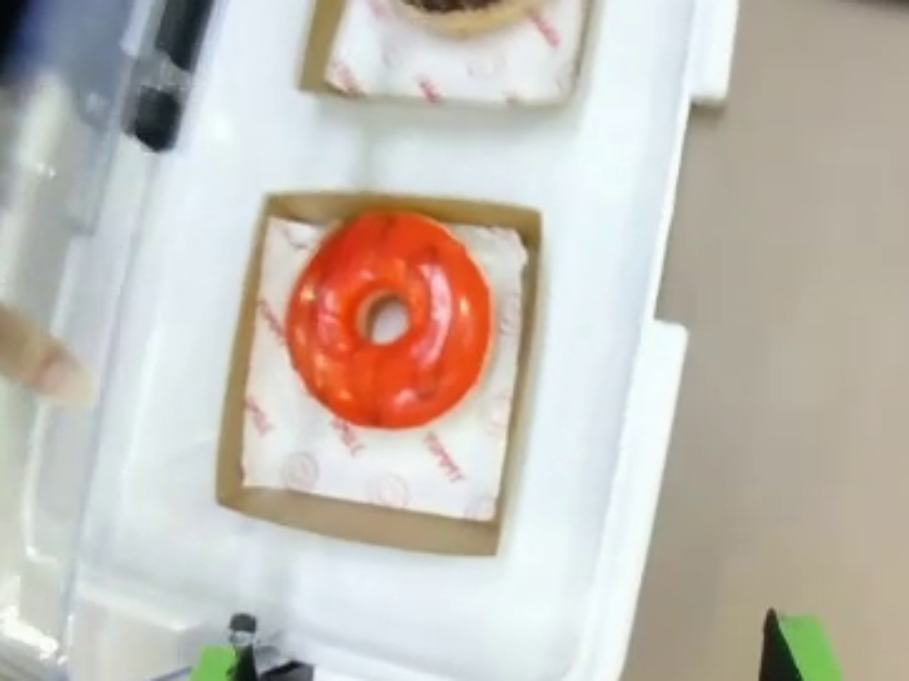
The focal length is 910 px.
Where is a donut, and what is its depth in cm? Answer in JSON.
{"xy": [381, 259], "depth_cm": 37.2}
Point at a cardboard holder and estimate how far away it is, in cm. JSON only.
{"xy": [331, 517], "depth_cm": 38.7}
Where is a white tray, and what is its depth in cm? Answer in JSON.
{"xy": [126, 572], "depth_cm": 43.2}
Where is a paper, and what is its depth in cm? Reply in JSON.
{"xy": [444, 466], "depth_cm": 39.6}
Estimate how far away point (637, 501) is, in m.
0.348
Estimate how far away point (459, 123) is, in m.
0.409
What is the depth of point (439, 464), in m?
0.396
